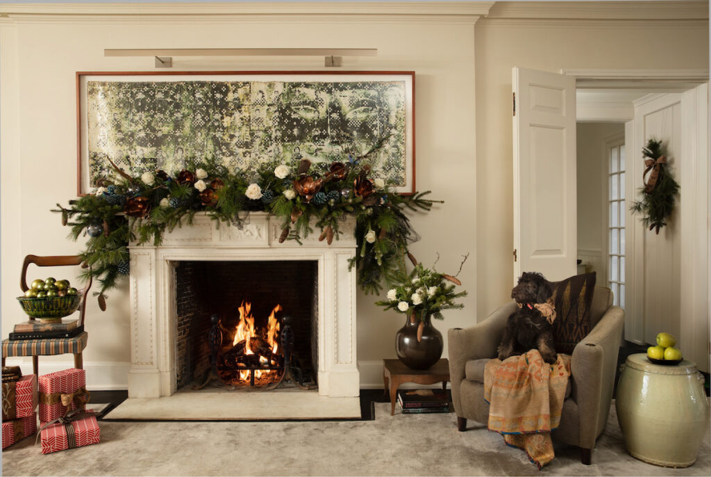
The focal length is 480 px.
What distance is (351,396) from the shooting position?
338cm

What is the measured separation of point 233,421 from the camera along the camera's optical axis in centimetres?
301

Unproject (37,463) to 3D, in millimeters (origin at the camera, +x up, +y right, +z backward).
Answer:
(-1156, -1634, -2480)

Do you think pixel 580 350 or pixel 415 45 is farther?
pixel 415 45

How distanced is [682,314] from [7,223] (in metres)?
5.54

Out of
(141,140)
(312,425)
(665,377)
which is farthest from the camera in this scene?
(141,140)

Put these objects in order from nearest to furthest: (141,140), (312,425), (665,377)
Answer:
(665,377) → (312,425) → (141,140)

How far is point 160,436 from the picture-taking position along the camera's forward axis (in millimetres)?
2805

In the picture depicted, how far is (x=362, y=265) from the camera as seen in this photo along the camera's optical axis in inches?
140

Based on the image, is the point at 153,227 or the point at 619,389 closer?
the point at 619,389

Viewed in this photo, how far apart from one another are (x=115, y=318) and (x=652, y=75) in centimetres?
460

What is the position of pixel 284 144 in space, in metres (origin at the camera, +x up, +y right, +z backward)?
(0.71, -0.54, -3.64)

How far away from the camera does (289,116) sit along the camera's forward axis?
3645 millimetres

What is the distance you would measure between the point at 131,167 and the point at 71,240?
0.72 meters

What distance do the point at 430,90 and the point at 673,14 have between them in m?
2.00

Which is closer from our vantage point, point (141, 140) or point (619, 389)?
point (619, 389)

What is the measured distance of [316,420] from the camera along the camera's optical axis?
3029 millimetres

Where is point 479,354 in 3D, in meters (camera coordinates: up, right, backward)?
(-0.67, 0.72, -2.79)

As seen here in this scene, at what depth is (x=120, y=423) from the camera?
300 centimetres

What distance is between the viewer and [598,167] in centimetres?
610

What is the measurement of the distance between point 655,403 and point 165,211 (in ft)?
10.0

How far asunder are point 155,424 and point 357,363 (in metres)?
1.45

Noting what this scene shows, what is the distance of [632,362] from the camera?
8.29ft
